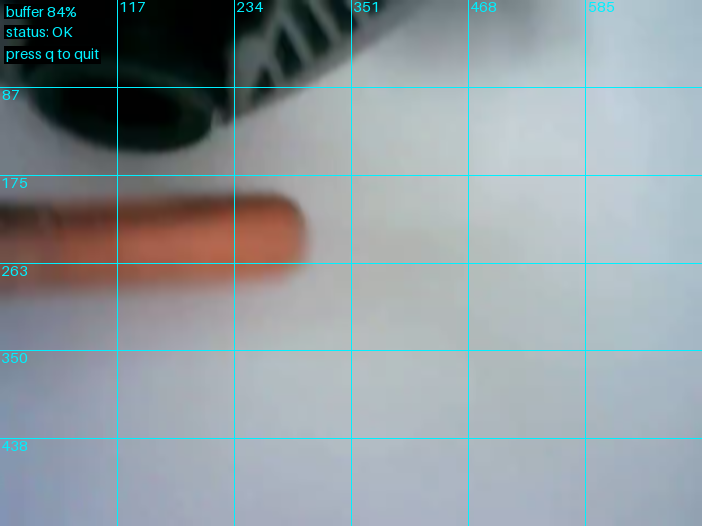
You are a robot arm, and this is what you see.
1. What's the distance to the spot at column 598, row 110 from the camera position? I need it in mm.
127 millimetres
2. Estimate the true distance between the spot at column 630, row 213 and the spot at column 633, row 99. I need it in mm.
29 millimetres
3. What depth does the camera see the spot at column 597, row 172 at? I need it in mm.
131 millimetres
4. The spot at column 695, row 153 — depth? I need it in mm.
124 millimetres
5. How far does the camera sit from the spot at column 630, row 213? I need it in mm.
131 millimetres
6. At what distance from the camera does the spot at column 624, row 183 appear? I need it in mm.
130 millimetres
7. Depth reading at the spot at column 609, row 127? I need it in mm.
128 millimetres
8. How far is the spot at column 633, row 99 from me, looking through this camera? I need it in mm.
125 millimetres
